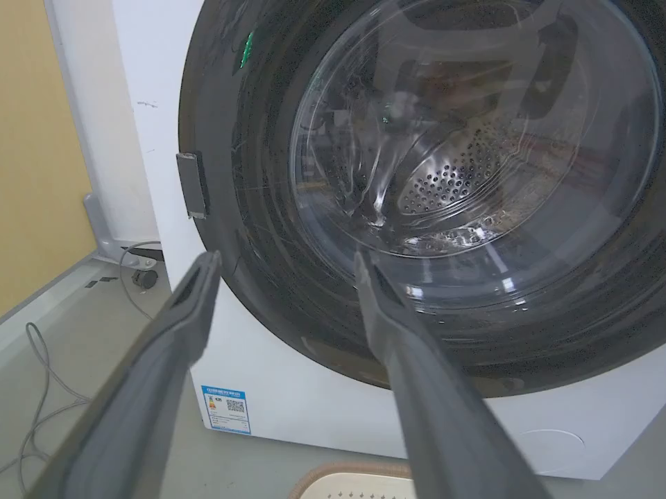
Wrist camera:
At which pixel can you see the washing machine door, and how far away, in cm?
(449, 229), 39.1 centimeters
The spot at pixel (334, 414) or the spot at pixel (304, 161), which one's closer?
The spot at pixel (304, 161)
